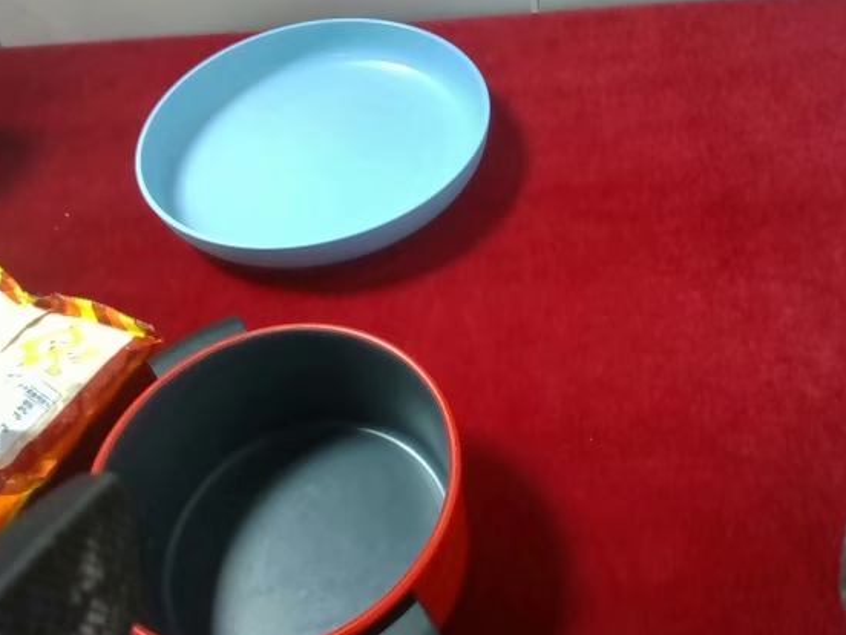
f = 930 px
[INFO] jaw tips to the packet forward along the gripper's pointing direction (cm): 30.7
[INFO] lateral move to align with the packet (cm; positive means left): +18.8
